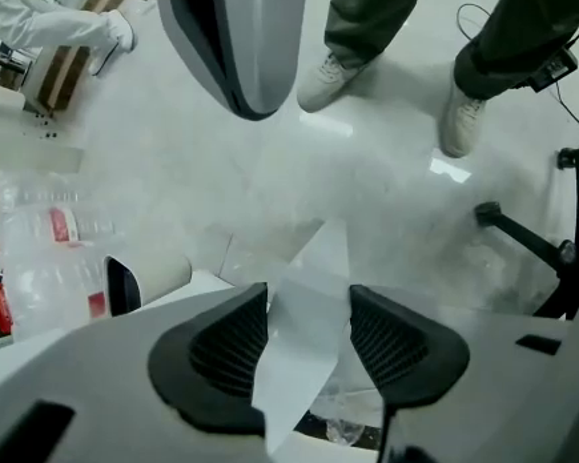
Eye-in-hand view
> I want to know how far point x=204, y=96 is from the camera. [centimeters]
I'd estimate 59.3 cm.
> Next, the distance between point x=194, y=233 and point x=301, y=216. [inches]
It comes to 14.0 in.
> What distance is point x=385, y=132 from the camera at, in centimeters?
That's 43.3 cm.
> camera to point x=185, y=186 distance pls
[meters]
It's roughly 0.632 m from the lens.
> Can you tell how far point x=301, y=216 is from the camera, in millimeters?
The depth is 518 mm.
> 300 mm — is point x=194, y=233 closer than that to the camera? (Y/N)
N
